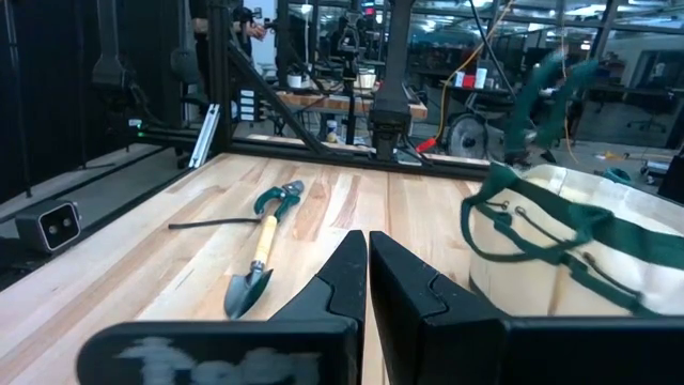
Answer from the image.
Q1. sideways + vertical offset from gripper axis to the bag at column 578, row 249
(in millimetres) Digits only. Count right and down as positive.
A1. [157, 68]

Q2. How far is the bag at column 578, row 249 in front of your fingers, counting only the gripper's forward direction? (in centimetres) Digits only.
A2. 11.8

